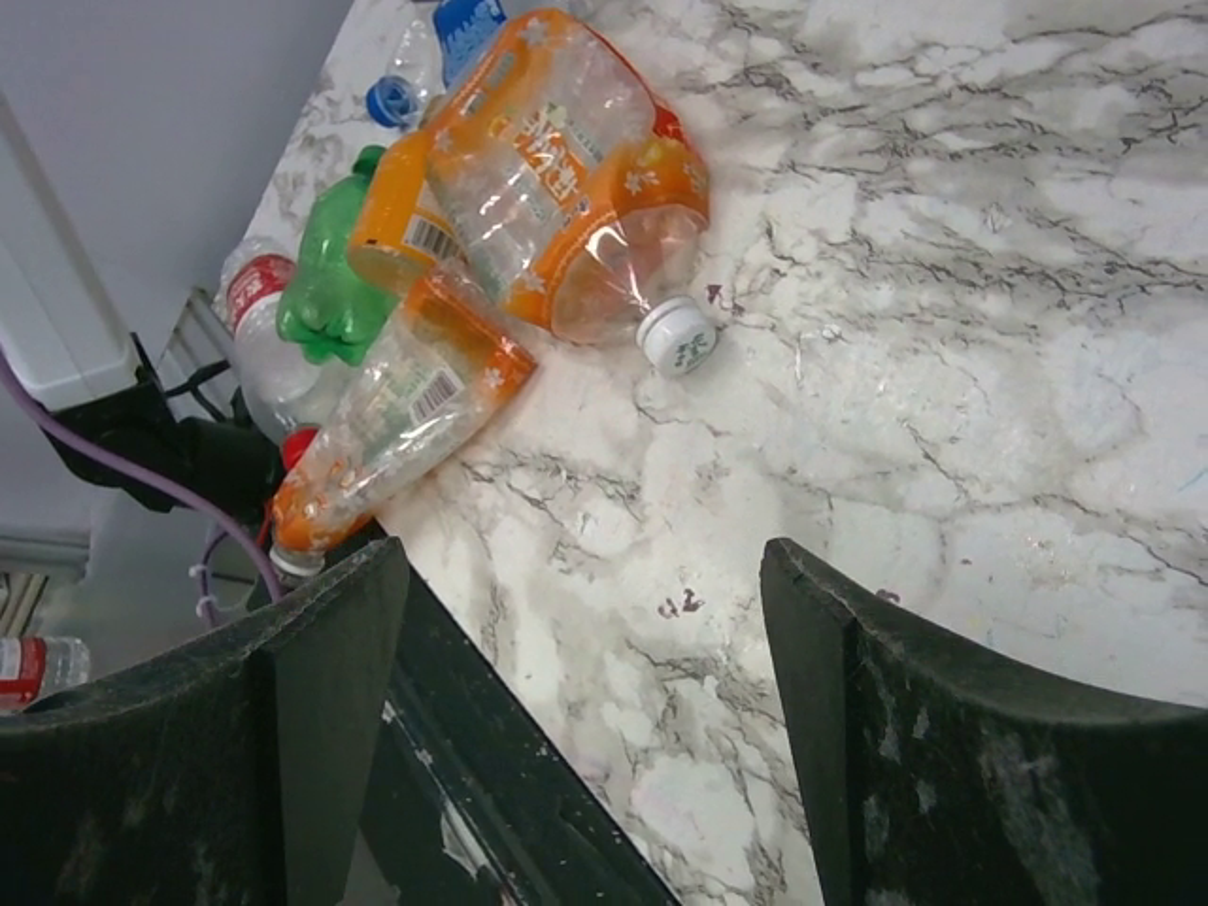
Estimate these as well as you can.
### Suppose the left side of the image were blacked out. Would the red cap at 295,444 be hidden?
yes

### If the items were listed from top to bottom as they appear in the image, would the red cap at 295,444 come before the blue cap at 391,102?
no

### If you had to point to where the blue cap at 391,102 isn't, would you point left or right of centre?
right

